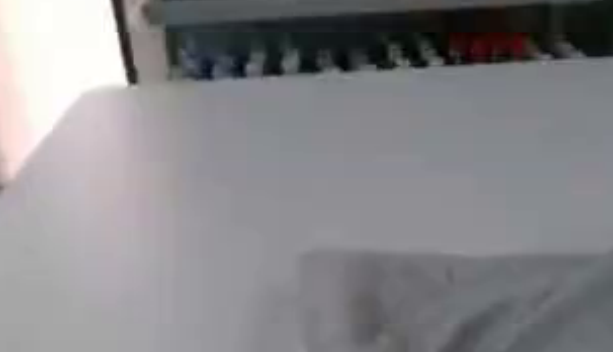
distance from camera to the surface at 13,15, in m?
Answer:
I'd say 1.872 metres.
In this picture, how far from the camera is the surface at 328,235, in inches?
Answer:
The surface at 328,235 sits about 12.2 inches away.
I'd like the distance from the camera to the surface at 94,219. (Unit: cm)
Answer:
34.2 centimetres, roughly.
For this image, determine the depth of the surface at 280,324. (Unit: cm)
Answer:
25.6 centimetres.
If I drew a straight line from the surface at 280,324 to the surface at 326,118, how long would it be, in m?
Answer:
Roughly 0.201 metres.
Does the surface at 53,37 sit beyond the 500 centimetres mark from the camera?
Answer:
Nope.
